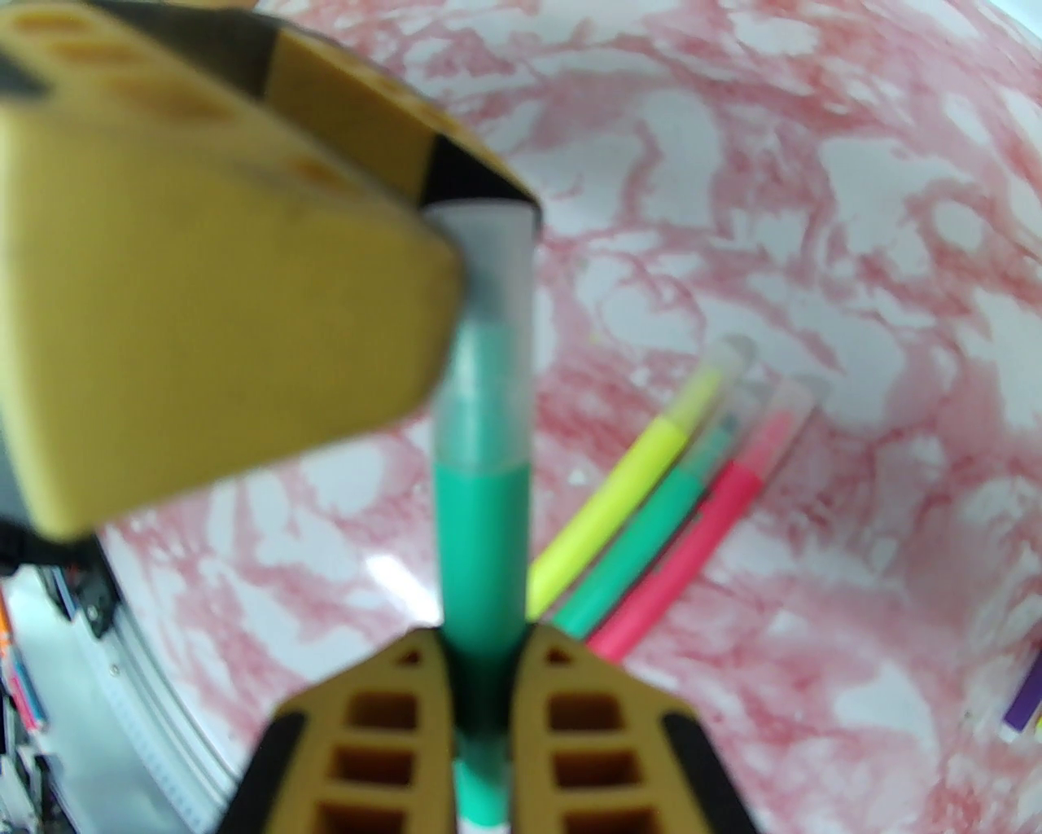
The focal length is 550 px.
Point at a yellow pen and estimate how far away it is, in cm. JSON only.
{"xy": [641, 467], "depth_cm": 18.4}
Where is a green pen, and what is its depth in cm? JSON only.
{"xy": [649, 531], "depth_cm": 17.8}
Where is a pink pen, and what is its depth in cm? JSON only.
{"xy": [794, 401], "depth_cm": 17.6}
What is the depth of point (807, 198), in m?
0.185
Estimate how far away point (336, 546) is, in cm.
24.3
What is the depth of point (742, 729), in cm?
15.7
